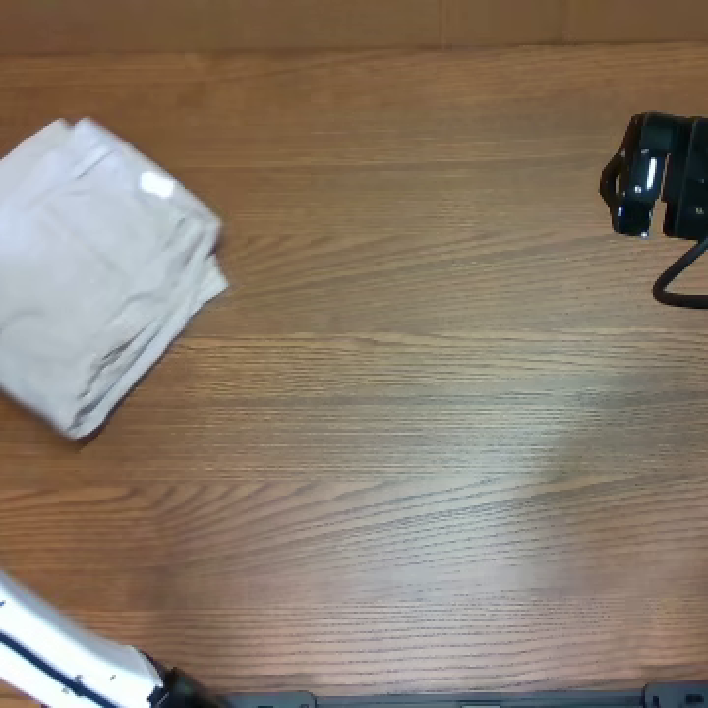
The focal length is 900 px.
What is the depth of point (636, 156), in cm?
50.1
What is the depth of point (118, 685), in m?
0.644
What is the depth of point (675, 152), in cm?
49.7
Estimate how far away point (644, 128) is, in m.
0.500
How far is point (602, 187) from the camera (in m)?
0.572
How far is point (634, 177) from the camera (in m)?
0.502
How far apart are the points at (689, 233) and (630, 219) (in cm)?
3.5
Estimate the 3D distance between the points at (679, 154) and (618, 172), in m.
0.065
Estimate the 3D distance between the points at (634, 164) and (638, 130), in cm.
1.8
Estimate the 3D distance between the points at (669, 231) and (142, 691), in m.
0.493
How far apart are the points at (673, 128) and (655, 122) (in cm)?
1.1
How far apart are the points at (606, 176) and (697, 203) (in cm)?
8.6
